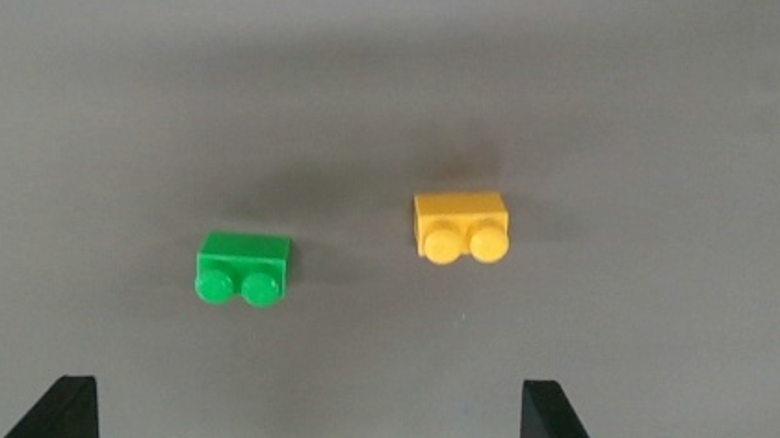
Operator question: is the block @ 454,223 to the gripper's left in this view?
No

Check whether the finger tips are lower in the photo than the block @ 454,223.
Yes.

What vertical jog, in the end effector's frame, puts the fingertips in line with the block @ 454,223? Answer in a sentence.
In gripper coordinates, the vertical correction needed to align with the block @ 454,223 is 3.5 centimeters down.

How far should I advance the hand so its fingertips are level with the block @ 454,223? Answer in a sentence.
Along the tool axis, the block @ 454,223 sits beyond the tool tip by 33.0 centimeters.

